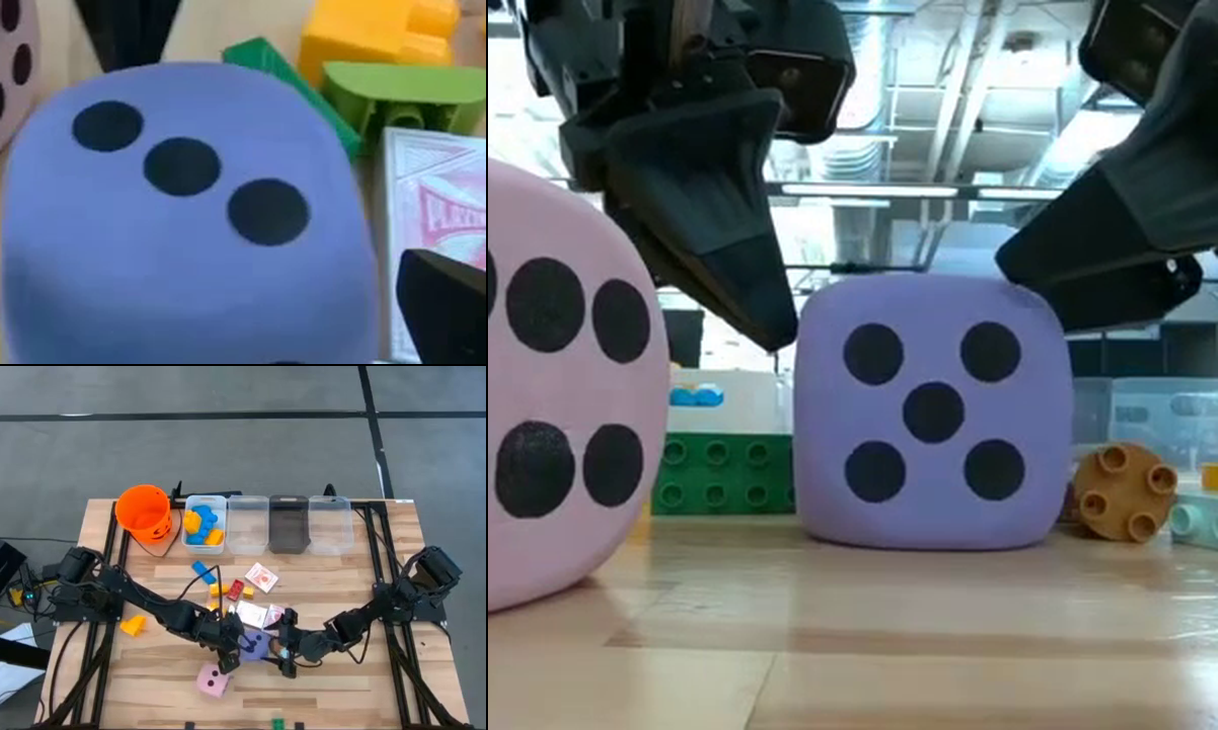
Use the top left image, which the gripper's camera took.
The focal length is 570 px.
[request] Give me the range from the camera to the die at (x=183, y=267). Give it in m.
[reply] 0.109
[request] How far is pixel (x=452, y=2) from where the picture was taken? Give it in m.
[reply] 0.263
[request] Please tell me the depth of pixel (x=197, y=257) as seen from the camera. Give it in m.
[reply] 0.110
